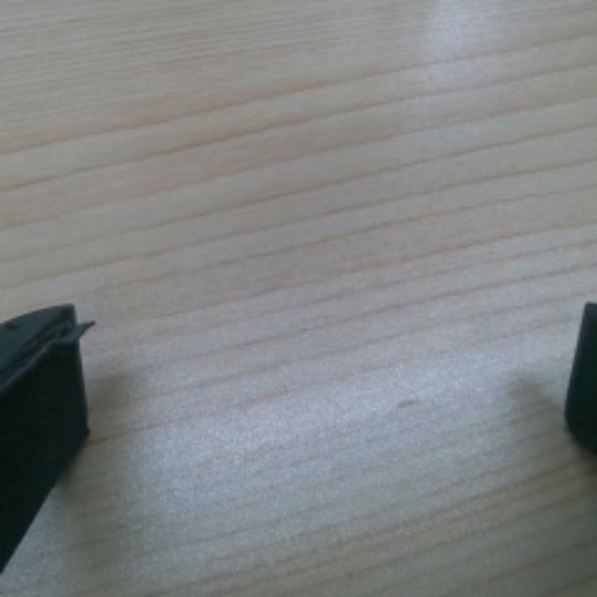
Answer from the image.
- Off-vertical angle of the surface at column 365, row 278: 90°
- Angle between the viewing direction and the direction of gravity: 26°
